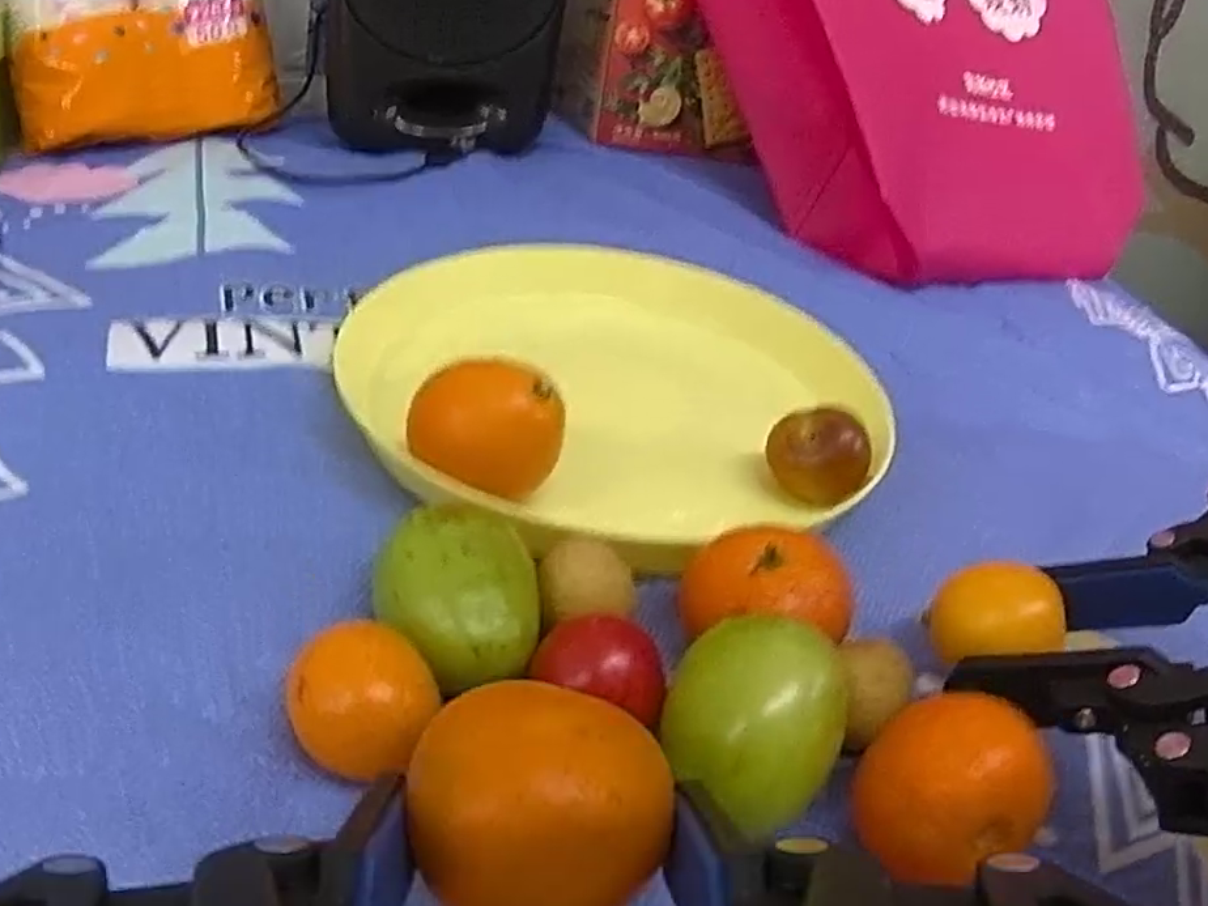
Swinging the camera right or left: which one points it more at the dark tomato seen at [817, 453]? Right
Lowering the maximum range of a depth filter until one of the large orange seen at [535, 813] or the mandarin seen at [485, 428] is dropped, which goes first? The mandarin
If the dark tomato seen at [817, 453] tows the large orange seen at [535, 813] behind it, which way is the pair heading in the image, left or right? Right
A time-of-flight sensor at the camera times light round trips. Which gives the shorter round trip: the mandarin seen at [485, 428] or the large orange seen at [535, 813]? The large orange
